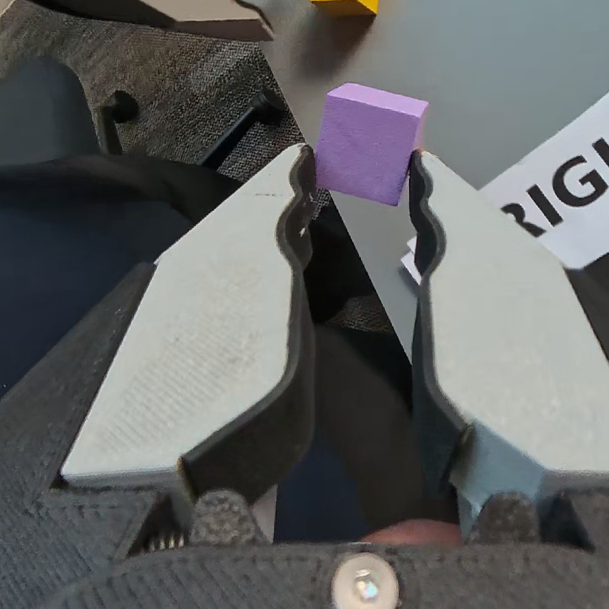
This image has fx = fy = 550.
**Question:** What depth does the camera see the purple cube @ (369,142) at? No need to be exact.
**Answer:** Roughly 14 cm from the viewpoint.

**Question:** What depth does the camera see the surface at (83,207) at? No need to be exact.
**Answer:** Roughly 29 cm from the viewpoint.

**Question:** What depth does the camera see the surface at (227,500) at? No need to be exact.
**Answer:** Roughly 7 cm from the viewpoint.

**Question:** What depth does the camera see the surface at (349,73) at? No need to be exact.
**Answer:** Roughly 26 cm from the viewpoint.

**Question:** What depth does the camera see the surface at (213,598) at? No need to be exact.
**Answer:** Roughly 6 cm from the viewpoint.

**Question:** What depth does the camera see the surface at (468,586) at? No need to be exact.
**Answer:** Roughly 5 cm from the viewpoint.

